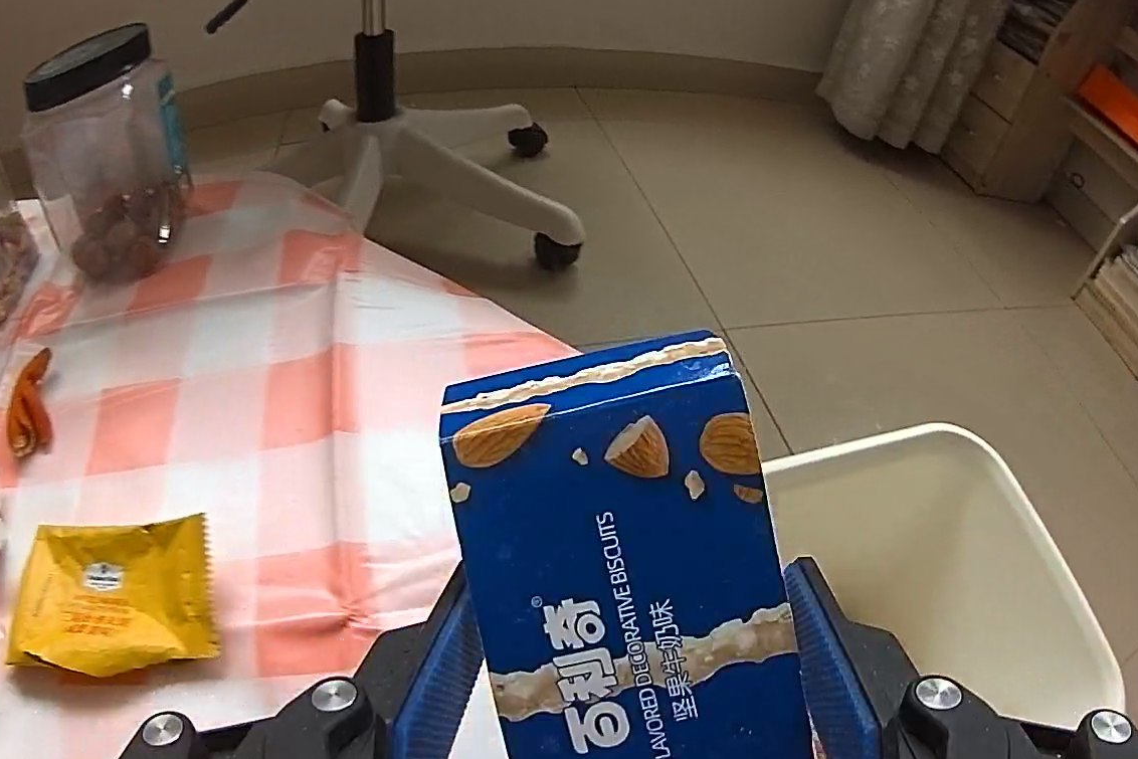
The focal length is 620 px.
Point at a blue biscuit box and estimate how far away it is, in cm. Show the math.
Pixel: (607, 498)
Endpoints: (484, 647), (781, 582)
Span in the image = sqrt((781 - 484)^2 + (647 - 582)^2) = 304 px
True span: about 5.2 cm
Depth = focal length * true span / span in the image = 620 * 5.2 / 304 = 10.6 cm
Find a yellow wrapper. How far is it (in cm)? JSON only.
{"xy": [138, 583], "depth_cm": 19.4}
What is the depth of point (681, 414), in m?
0.105
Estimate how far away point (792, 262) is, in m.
0.885
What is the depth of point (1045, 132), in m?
1.137
